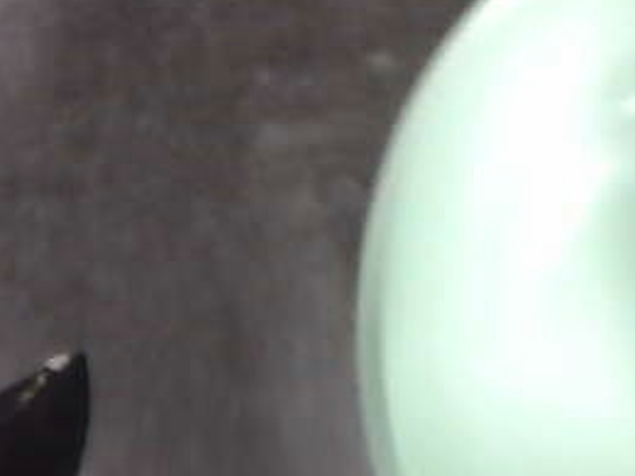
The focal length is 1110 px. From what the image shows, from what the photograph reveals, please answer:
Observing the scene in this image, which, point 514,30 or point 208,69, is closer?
point 514,30

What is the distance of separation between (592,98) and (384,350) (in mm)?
66

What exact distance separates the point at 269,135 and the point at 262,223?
0.02 metres

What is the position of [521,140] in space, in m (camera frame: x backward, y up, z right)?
(-0.184, 0.016, 0.034)

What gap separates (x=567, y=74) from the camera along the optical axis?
181 mm

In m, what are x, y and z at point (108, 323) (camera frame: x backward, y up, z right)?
(-0.205, -0.015, -0.036)

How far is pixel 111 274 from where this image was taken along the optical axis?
20.6 cm

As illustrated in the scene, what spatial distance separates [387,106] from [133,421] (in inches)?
2.91

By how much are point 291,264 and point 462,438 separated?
0.05 metres

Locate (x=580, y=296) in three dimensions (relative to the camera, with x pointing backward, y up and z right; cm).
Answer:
(-20.5, -1.1, 4.9)

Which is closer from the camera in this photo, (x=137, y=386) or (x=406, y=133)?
(x=406, y=133)

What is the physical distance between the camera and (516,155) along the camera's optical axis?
18.5cm

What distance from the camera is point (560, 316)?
0.20 meters

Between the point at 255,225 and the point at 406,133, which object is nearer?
the point at 406,133

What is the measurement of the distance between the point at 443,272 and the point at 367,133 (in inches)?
1.76

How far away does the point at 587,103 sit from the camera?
7.48 inches

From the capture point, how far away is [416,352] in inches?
6.57

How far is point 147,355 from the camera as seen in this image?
0.20 metres

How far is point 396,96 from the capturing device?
0.21 m

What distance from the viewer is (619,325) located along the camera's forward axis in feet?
0.68

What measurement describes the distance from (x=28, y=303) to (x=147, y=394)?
26mm
